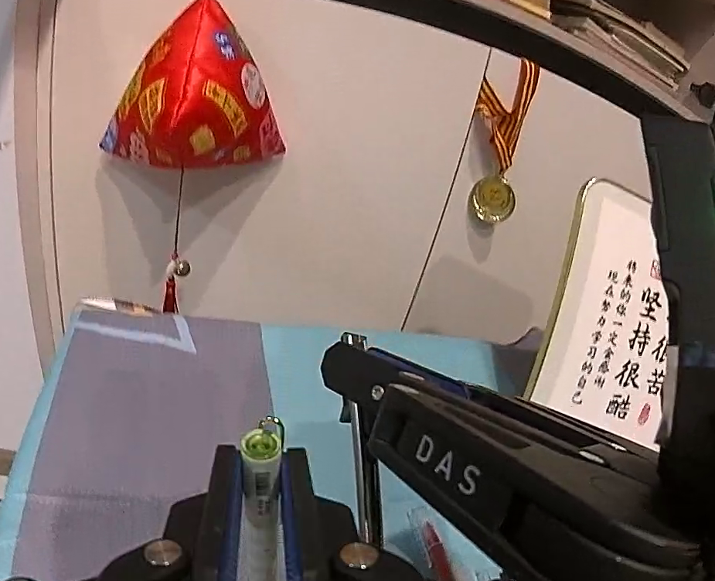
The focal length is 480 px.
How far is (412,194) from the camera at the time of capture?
0.619 meters

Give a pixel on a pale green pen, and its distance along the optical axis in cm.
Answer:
(260, 533), 10.7 cm

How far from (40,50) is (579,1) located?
2.677 ft

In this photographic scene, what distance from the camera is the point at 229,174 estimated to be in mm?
553

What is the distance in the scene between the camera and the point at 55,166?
1.606 ft

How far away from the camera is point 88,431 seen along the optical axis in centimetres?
27.1

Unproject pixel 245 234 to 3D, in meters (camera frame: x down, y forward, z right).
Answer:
(-0.074, 0.599, -0.143)

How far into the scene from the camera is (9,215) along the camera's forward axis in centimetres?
44.8

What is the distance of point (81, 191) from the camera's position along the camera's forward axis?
1.695 feet

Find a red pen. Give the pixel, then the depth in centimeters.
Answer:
(434,545), 27.4 centimeters

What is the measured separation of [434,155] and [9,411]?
75.3cm

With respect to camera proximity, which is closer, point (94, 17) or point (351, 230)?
point (94, 17)

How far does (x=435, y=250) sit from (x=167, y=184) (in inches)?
14.68

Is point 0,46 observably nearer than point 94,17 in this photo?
Yes

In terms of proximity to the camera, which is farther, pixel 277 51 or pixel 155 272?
pixel 155 272

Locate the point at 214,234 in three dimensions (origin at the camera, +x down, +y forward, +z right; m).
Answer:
(-0.074, 0.590, -0.182)

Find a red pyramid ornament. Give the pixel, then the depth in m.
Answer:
(191, 93), 0.363 m

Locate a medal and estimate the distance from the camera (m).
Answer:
[492,196], 0.627 m

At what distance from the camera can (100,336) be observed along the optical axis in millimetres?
354

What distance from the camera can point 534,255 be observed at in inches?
27.96

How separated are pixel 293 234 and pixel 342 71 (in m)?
0.221
